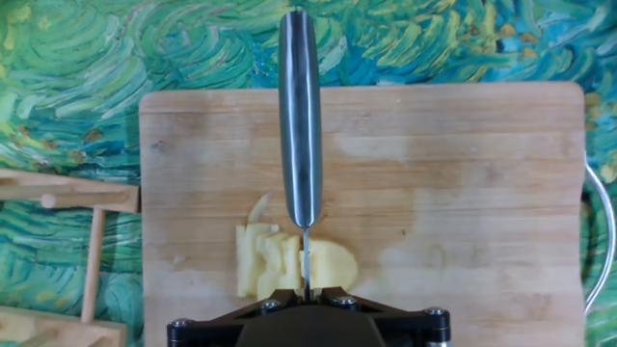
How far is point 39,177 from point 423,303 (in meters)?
0.260

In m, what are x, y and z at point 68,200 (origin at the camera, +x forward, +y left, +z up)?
(0.355, 0.140, -0.042)

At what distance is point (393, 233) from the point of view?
0.327m

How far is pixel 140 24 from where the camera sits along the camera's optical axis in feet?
1.211

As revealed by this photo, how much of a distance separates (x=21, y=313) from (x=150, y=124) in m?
0.153

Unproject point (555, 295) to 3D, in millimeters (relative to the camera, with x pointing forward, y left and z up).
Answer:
(318, -162, -96)

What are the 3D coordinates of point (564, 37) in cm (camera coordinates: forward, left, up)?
(34.8, -17.8, 6.3)

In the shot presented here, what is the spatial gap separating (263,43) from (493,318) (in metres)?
0.226

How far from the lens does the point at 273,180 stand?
0.338m

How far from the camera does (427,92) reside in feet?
1.089

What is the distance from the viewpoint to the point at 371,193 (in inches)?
12.98

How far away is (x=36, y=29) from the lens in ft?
1.239

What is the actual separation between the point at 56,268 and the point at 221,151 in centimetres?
14.0

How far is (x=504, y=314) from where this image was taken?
1.044ft

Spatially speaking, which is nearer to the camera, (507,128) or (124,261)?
(507,128)

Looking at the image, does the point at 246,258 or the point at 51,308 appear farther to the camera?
the point at 51,308

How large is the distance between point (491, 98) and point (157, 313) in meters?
0.247

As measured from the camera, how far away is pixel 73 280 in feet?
1.197

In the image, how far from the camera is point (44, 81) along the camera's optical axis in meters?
0.375

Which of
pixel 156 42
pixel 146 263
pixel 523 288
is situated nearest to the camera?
pixel 523 288

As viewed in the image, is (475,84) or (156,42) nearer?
(475,84)

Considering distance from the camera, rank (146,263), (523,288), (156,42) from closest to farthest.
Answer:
(523,288)
(146,263)
(156,42)

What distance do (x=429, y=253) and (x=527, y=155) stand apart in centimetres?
8.4
